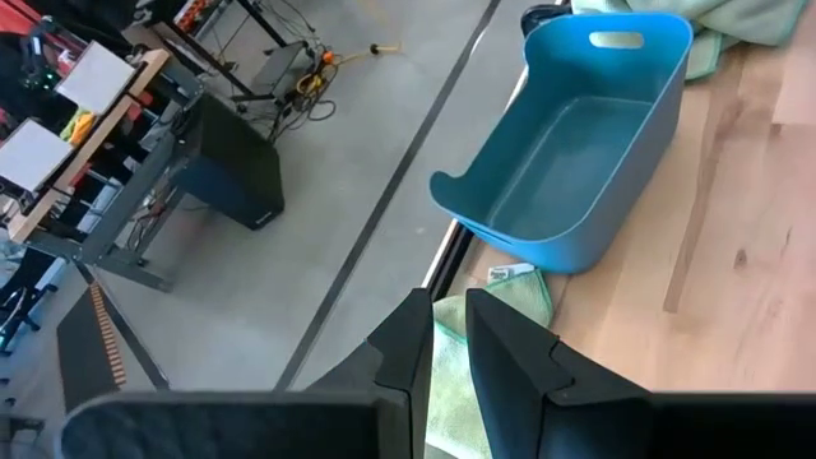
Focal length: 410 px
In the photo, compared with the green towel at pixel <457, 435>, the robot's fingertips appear higher.
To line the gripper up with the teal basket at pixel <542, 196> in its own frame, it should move 15.1 centimetres to the right and 7.7 centimetres down.
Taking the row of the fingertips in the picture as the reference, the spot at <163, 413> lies below it.
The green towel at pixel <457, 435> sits 32.8 centimetres from the gripper's fingertips.
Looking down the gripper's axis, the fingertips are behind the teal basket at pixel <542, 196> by 40.0 centimetres.
